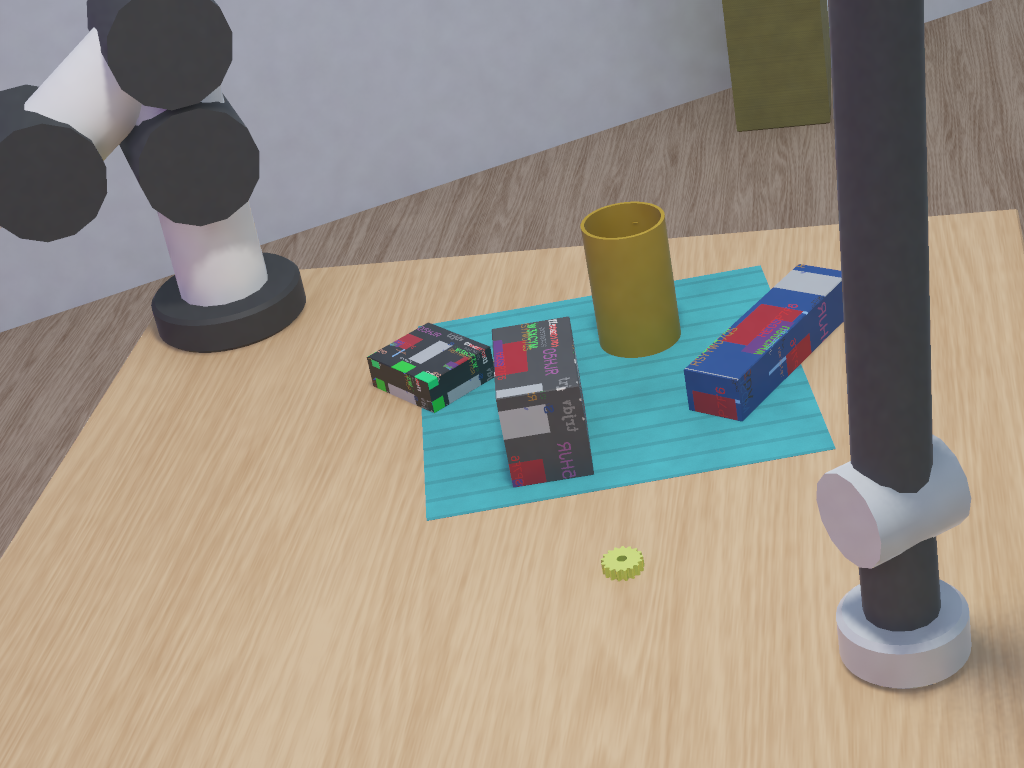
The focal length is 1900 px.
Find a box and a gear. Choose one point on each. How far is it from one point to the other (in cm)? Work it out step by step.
Box: pixel (541, 402), depth ≈ 143.5 cm
Gear: pixel (622, 563), depth ≈ 134.8 cm
Offset in the image plane ≈ 12.6 cm
Depth offset = 143.5 − 134.8 = 8.7 cm
Distance = √(offset in the image plane² + depth offset²) = √(12.6² + 8.7²) = 15.3 cm
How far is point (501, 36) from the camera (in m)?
4.071
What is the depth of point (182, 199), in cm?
168.5
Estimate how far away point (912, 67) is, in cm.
99.4
